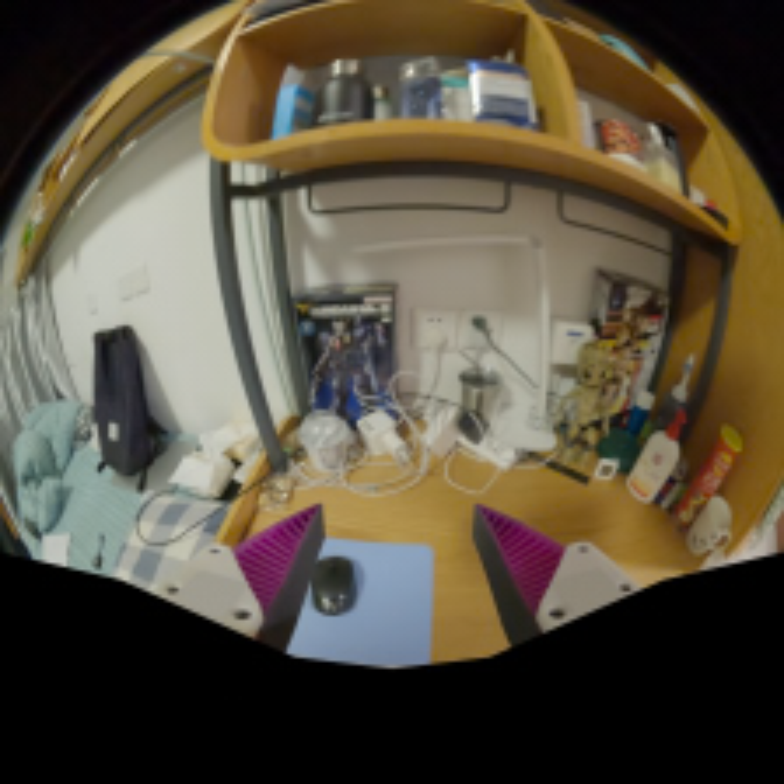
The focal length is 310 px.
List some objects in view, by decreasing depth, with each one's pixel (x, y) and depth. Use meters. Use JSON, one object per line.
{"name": "white desk lamp", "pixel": [530, 428], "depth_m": 0.623}
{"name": "white power adapter", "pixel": [379, 435], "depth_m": 0.589}
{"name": "blue robot model box", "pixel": [348, 334], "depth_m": 0.558}
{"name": "white power adapter", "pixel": [442, 425], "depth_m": 0.553}
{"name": "black computer mouse", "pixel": [470, 425], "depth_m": 0.547}
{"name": "black computer mouse", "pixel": [334, 586], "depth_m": 0.340}
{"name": "blue mouse pad", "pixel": [390, 617], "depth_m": 0.331}

